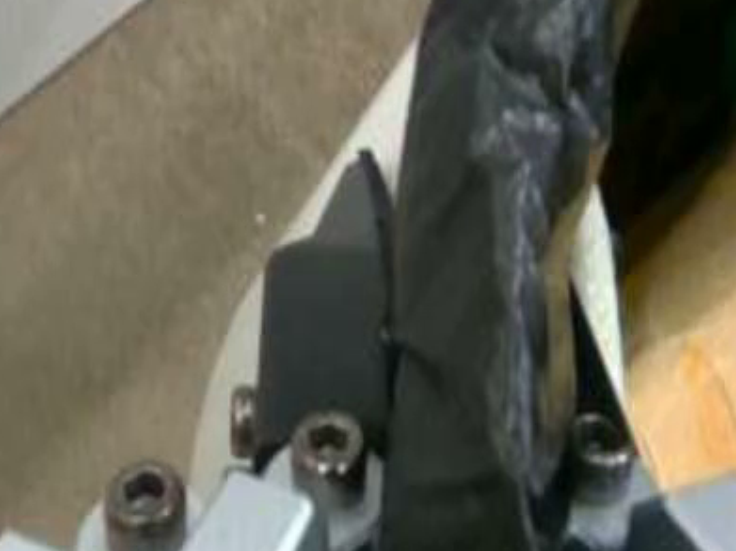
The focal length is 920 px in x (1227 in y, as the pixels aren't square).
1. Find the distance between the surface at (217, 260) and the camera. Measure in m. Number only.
0.524
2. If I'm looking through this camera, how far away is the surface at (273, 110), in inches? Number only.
22.4
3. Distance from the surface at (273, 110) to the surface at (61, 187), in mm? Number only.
135
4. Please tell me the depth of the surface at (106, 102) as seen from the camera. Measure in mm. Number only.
533
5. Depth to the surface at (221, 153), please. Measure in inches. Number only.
21.5
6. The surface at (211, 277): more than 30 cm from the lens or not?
yep
